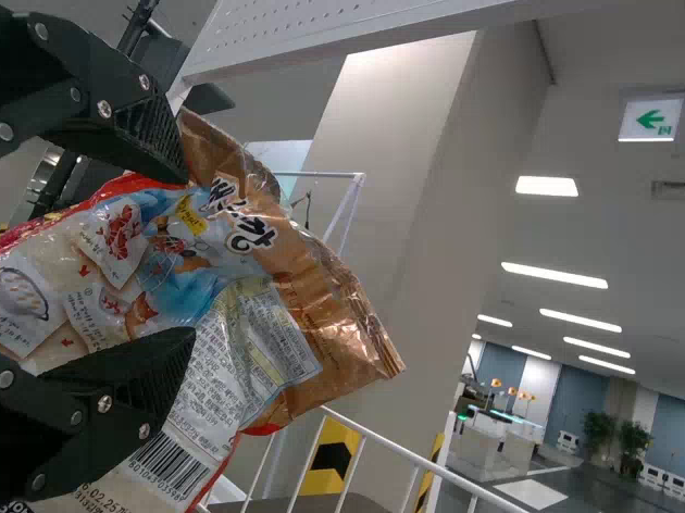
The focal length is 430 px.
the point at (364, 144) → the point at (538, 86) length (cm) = 103
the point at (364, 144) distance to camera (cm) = 174
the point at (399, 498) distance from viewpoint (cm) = 168
